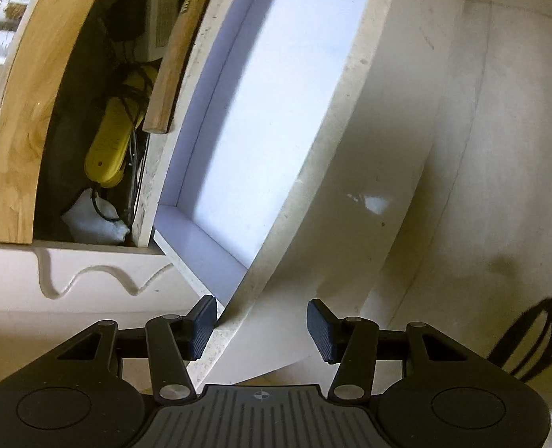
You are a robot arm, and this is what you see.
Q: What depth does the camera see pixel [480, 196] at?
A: Somewhere near 22.7 centimetres.
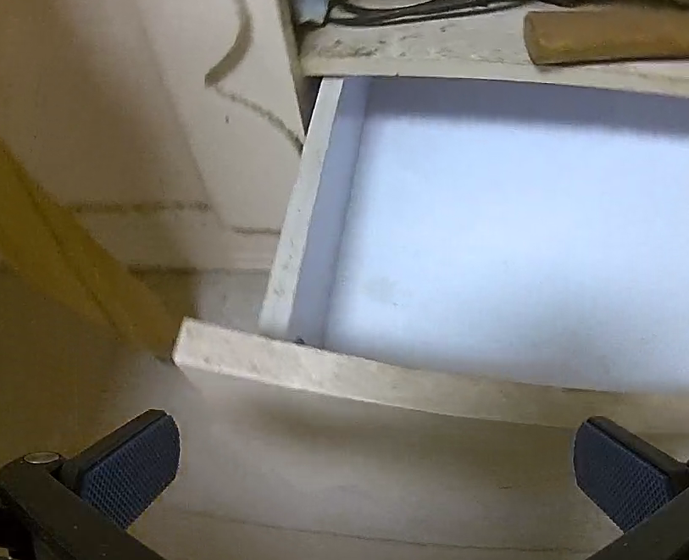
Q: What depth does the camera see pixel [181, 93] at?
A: Somewhere near 32.7 centimetres.
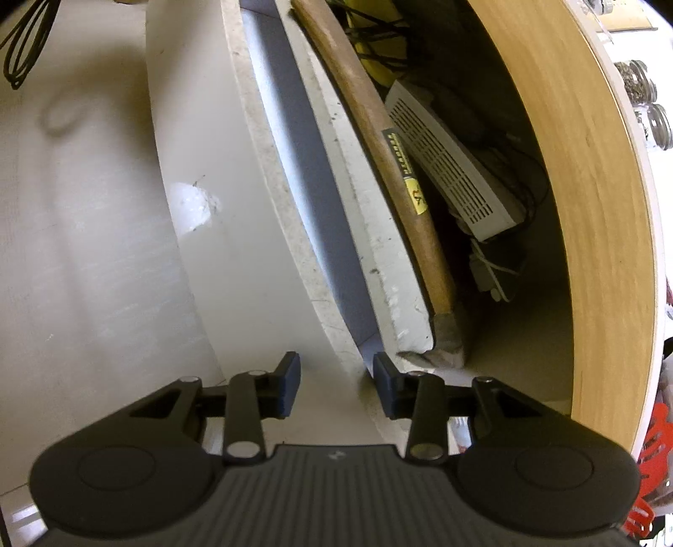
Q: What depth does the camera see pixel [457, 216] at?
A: Somewhere near 23.3 centimetres.
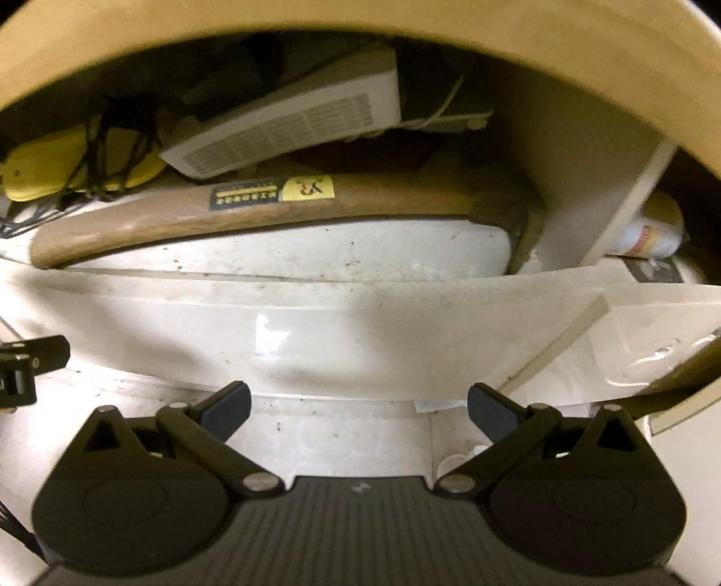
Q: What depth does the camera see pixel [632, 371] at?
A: Somewhere near 20.4 centimetres.
